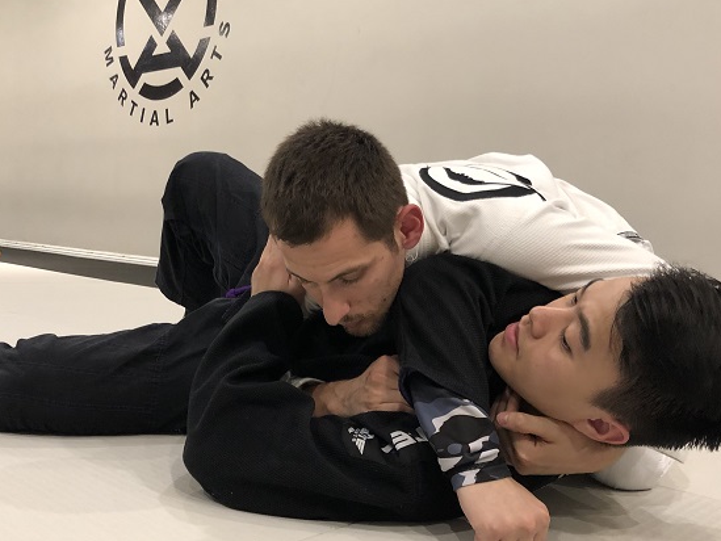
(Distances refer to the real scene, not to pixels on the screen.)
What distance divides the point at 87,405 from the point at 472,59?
245cm

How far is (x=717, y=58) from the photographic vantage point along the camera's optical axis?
2.56 m

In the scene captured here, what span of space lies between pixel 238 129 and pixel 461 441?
368cm

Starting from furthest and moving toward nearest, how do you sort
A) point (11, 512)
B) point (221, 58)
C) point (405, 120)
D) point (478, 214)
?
point (221, 58)
point (405, 120)
point (478, 214)
point (11, 512)

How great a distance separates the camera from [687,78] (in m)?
2.62

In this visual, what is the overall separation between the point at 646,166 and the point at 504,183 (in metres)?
1.75

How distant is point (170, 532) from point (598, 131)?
239 cm

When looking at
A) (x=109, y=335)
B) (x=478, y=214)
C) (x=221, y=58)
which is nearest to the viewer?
(x=478, y=214)

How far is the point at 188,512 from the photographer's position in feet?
3.15

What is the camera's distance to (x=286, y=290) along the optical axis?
1.13 meters

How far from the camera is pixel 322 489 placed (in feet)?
3.05

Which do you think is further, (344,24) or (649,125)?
(344,24)

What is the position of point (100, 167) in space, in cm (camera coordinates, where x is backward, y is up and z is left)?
(-528, 75, 189)

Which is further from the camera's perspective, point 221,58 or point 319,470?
point 221,58

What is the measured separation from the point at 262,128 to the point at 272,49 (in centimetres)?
43

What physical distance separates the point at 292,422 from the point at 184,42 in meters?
4.15

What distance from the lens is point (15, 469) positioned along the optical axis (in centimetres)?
107

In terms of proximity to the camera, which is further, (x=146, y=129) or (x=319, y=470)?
(x=146, y=129)

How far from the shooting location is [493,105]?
3130mm

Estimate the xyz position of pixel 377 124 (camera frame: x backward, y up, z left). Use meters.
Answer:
(-3.59, 0.71, -0.08)

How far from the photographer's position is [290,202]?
0.95 meters

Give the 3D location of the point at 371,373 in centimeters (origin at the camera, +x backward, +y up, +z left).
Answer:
(-107, -15, -2)

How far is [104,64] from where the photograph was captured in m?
5.28
